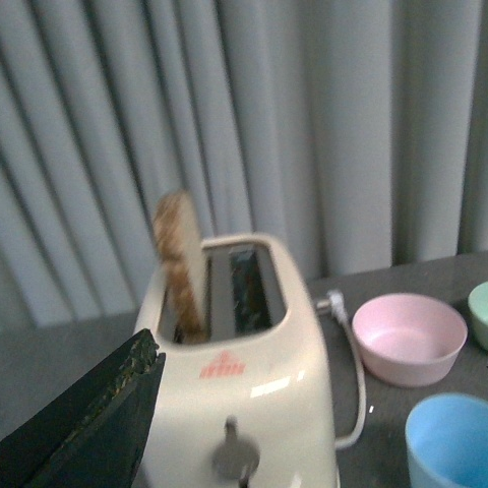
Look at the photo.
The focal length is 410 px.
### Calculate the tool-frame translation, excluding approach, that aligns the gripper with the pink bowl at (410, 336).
right 13.9 cm, then down 25.6 cm

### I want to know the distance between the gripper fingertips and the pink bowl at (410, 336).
40.4 cm

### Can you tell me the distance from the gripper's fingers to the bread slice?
18.4 cm

